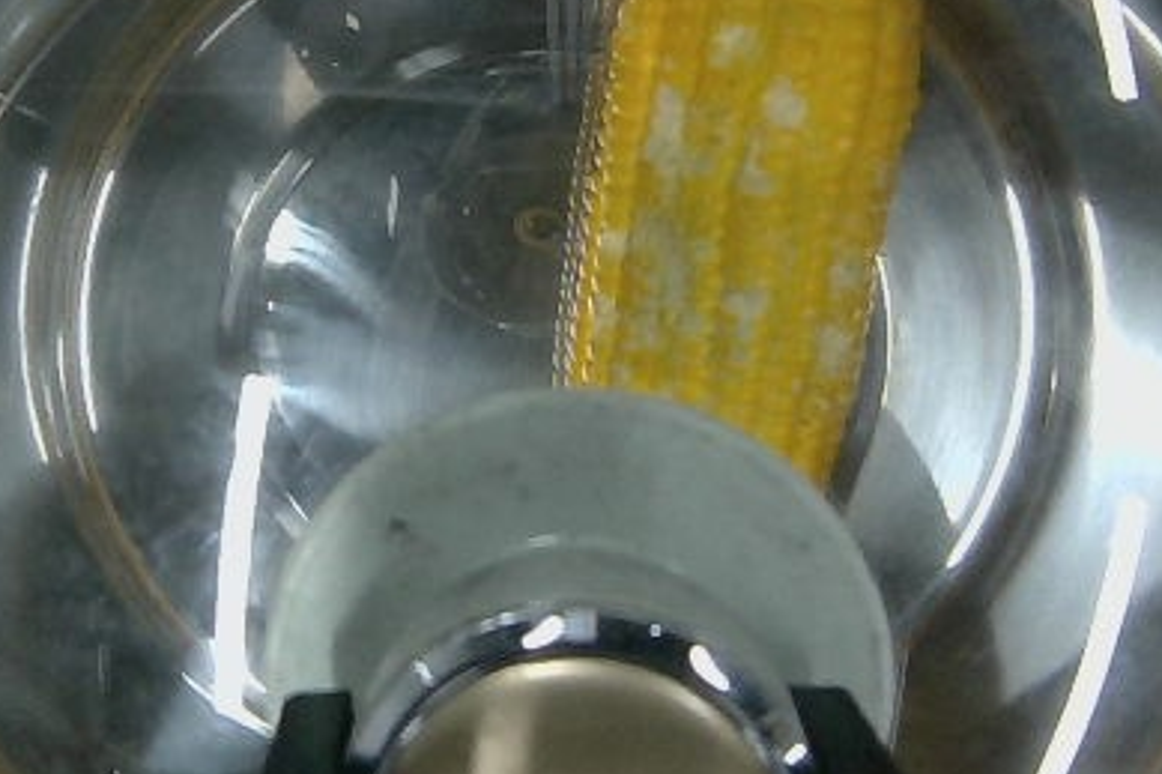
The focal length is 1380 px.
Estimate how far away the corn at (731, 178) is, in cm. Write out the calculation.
True size: about 4.9 cm
Edges: (590, 149), (885, 211)
Apparent size = sqrt((885 - 590)^2 + (211 - 149)^2) = 301 px
Distance = focal length * true size / apparent size = 1380 * 4.9 / 301 = 22.5 cm
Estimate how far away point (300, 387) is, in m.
0.29
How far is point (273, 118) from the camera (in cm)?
27.3
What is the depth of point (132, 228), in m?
0.27
